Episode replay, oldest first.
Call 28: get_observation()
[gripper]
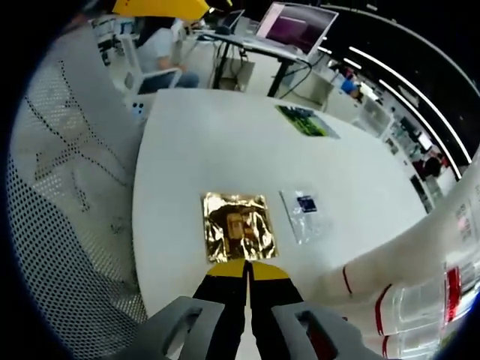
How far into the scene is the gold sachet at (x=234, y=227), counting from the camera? 140mm
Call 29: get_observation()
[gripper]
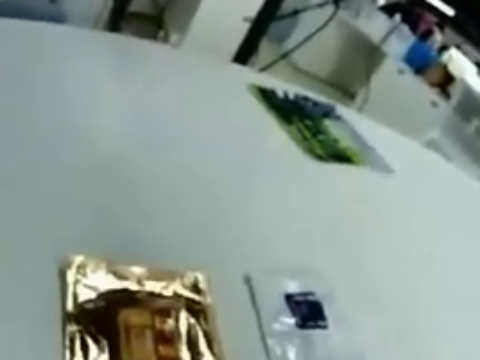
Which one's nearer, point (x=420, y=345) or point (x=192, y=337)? Point (x=192, y=337)
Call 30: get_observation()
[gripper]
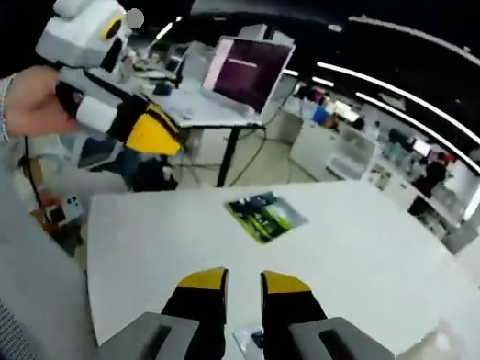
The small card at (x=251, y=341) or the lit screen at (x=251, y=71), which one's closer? The small card
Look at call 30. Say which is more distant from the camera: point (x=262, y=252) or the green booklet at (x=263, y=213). The green booklet at (x=263, y=213)
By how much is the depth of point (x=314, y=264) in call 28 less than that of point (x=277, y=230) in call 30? 224mm
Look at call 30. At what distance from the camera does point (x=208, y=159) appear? 2049mm
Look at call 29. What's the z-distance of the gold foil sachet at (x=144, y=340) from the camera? 131mm
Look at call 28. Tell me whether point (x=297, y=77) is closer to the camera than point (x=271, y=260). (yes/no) No
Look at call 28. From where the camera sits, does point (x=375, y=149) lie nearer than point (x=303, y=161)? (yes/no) No
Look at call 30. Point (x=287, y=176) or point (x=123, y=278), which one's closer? Point (x=123, y=278)
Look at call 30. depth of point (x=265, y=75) 493mm
